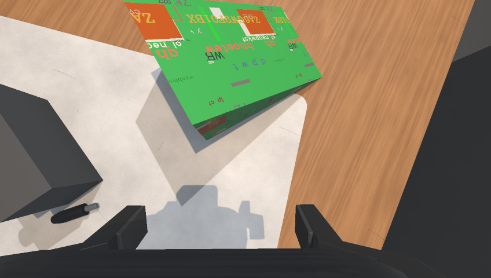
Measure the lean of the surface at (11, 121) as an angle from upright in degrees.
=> Approx. 0°
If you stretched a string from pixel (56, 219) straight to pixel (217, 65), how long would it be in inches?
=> Approx. 8 in
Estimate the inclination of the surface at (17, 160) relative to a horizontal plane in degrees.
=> Approx. 0°
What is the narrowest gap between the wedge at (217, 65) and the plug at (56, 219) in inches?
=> Approx. 5 in
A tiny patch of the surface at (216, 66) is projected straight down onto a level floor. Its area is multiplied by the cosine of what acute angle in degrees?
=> Approx. 36°
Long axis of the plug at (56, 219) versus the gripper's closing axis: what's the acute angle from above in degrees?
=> Approx. 18°
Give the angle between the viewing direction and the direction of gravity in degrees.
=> Approx. 7°
